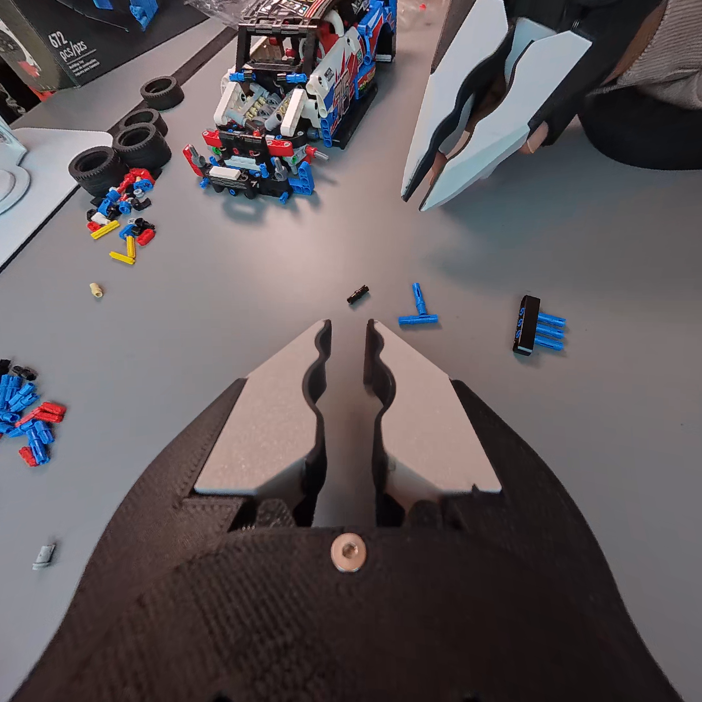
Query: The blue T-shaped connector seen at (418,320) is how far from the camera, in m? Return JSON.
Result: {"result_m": 0.182}
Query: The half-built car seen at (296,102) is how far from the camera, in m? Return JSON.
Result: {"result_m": 0.235}
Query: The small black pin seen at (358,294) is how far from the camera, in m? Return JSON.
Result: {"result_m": 0.194}
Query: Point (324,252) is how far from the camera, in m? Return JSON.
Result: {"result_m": 0.220}
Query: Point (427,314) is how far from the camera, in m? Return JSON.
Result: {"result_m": 0.185}
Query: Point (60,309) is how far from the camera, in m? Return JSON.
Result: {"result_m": 0.221}
